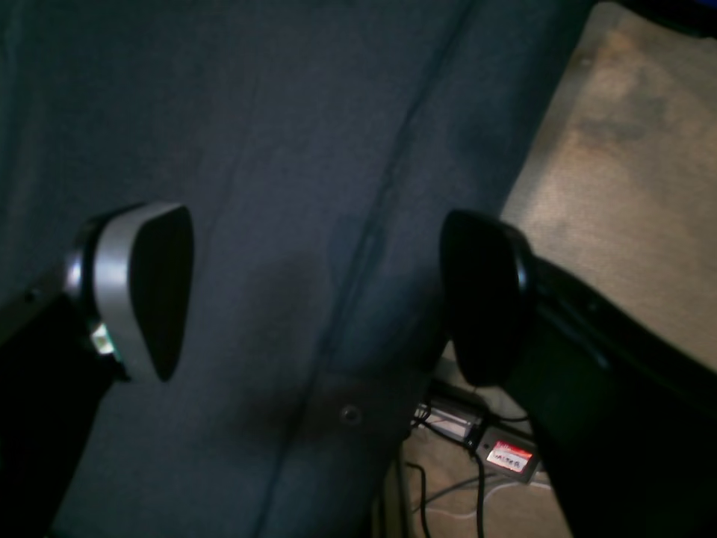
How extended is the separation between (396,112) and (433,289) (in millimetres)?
100

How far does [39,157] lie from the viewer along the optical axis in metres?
0.248

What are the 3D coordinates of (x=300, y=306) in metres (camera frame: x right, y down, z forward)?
(-0.035, 0.022, 0.240)

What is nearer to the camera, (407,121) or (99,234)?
(99,234)

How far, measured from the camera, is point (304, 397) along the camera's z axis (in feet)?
0.791

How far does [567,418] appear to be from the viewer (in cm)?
6.9

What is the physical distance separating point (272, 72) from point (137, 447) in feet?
0.819

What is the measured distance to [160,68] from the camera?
9.41 inches

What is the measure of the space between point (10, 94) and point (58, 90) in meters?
0.037

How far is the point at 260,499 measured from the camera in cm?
24.8

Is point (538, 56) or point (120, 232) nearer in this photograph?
point (120, 232)

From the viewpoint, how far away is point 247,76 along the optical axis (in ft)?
0.774

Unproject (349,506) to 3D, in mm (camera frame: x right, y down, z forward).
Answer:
(-6, 141, 244)

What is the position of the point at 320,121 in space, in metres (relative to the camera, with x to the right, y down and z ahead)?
(-0.023, -0.085, 0.235)

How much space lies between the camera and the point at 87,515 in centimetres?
25.8

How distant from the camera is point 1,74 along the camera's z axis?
24.5 cm

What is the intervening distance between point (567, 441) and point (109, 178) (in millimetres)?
274

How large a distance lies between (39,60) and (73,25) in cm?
3.3

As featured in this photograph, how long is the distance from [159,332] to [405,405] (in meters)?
0.183

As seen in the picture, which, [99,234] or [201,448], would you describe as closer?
[99,234]

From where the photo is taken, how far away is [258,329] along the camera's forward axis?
0.243 m
